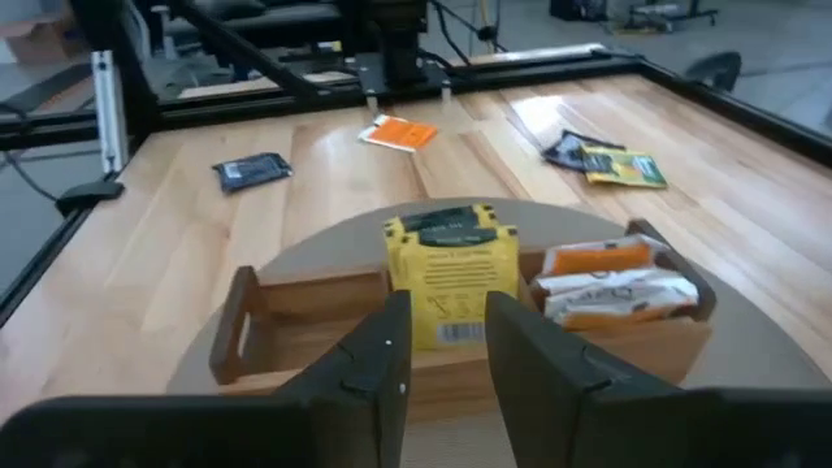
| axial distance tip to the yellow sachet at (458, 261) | 0.12 m. |
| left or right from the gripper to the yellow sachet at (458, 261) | Right. |
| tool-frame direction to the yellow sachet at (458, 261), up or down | Down. |
